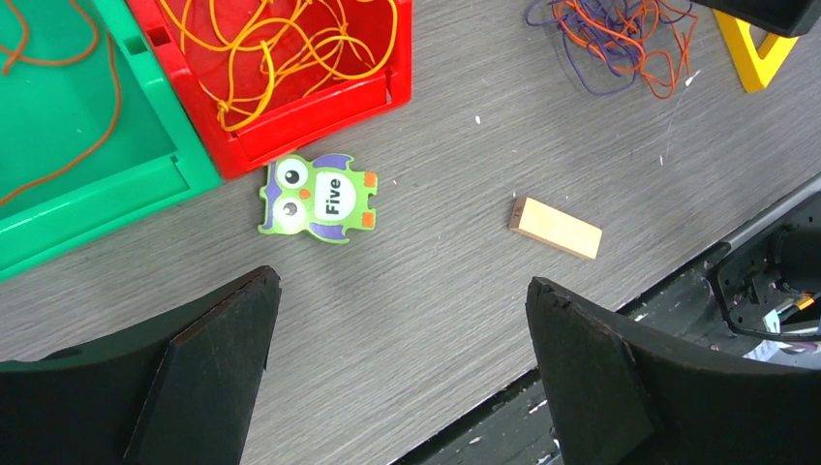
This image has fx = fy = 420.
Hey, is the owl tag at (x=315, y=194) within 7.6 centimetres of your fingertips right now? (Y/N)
N.
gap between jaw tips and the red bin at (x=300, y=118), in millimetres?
It measures 121 millimetres.
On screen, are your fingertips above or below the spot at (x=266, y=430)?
In the picture, the fingertips are above the spot at (x=266, y=430).
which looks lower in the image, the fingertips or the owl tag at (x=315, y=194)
The fingertips are lower in the image.
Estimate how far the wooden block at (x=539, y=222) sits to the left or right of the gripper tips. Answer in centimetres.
Around 9.9 centimetres to the right.
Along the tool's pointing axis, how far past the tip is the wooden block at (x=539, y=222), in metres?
The wooden block at (x=539, y=222) is 0.123 metres ahead.
